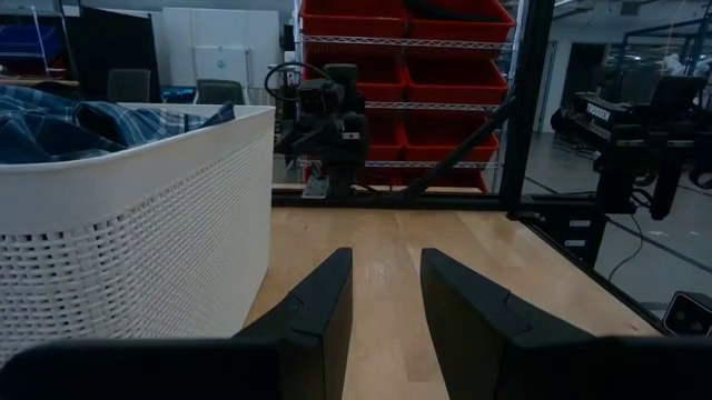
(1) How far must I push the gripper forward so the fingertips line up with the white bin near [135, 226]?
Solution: 5.2 cm
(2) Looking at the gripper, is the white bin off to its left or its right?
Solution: Left
